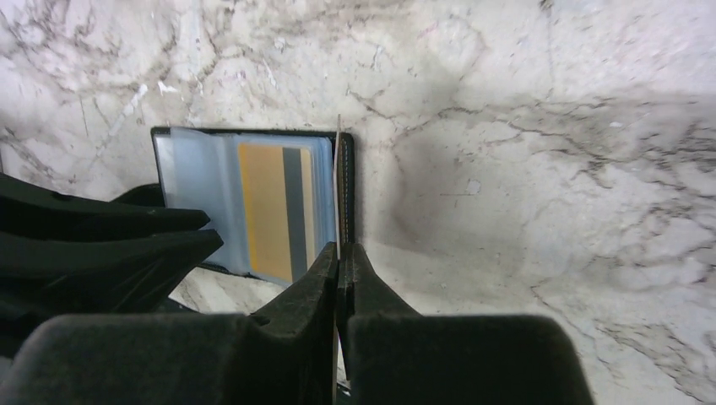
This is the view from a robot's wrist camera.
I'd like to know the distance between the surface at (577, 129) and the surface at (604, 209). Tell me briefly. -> Close to 3.8 cm.
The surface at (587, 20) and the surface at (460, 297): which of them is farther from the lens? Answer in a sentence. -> The surface at (460, 297) is more distant.
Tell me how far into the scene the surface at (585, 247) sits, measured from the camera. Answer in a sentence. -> That's 16.8 cm.
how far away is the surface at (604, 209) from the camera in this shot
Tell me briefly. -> Looks like 16.0 cm.
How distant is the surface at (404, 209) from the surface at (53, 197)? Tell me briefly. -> Around 18.4 cm.
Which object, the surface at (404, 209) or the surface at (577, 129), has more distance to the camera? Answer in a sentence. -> That would be the surface at (404, 209).
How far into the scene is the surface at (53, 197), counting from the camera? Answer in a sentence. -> It's roughly 18.8 cm from the lens.
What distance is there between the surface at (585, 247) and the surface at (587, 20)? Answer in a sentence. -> The distance is about 9.7 cm.
